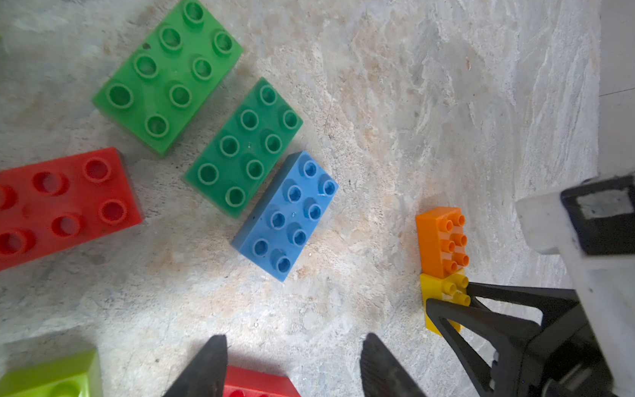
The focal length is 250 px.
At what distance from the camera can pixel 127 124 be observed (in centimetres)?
9.5

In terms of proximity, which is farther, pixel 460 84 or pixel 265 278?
pixel 460 84

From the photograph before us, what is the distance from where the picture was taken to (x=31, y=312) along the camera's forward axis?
0.093m

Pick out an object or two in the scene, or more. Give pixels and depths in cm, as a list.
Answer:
- blue brick (285,216): 13.0 cm
- red brick (260,391): 13.3 cm
- lighter green brick (166,74): 10.2 cm
- dark green brick (243,149): 12.1 cm

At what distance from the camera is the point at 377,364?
79 mm

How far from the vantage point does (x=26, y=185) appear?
8.0 cm

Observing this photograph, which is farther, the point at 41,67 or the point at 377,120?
the point at 377,120

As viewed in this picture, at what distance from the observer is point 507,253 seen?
0.957 feet

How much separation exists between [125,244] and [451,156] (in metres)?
0.246

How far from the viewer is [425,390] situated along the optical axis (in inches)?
8.92

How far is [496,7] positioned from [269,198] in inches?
11.77

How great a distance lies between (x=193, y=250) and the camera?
0.412 ft

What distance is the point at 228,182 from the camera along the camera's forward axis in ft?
0.386

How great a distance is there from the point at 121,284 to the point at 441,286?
0.214 meters

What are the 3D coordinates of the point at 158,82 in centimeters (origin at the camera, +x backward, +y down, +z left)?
(-10.1, -4.5, 6.7)

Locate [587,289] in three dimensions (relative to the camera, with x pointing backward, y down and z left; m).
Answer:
(-0.128, 0.039, -0.123)

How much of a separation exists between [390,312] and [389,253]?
4.2 cm

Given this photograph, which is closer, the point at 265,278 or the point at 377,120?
the point at 265,278
